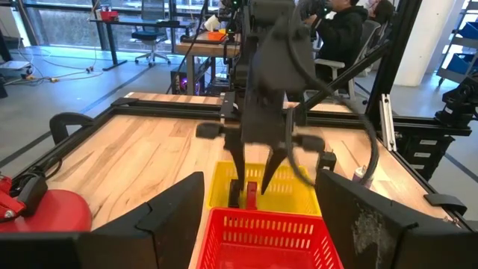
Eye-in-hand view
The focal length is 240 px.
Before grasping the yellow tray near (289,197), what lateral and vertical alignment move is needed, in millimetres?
right by 73 and down by 185
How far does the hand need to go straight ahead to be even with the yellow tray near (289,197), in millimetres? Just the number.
260
